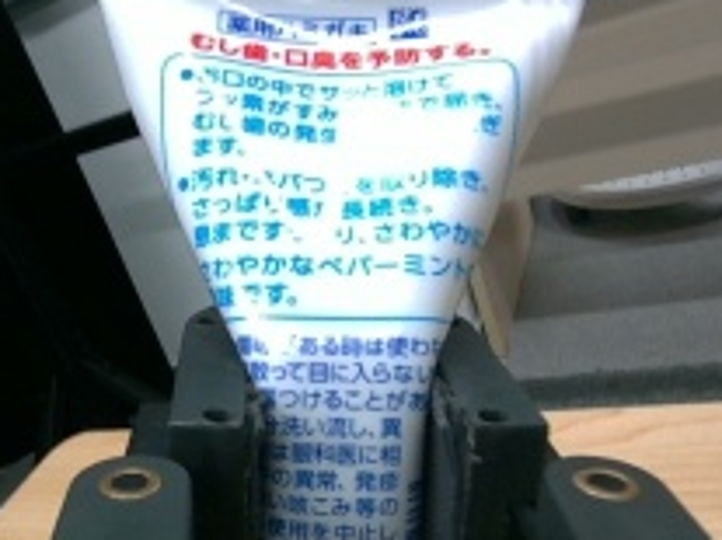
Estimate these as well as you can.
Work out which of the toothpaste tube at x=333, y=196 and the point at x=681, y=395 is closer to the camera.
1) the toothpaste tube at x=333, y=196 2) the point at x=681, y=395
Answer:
1) the toothpaste tube at x=333, y=196
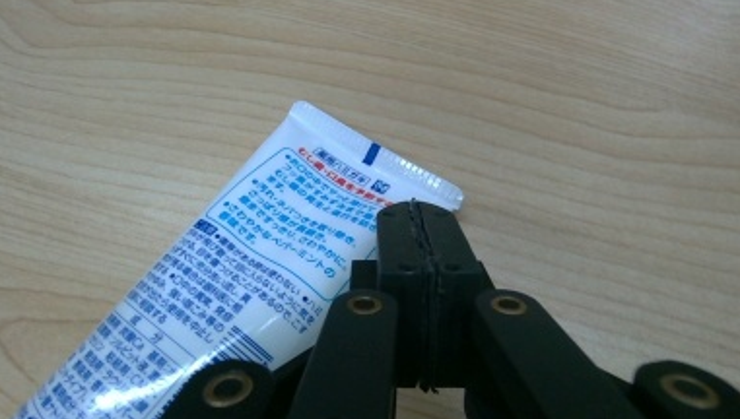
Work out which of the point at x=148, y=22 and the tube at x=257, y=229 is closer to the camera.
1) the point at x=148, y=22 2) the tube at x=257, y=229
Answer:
2) the tube at x=257, y=229
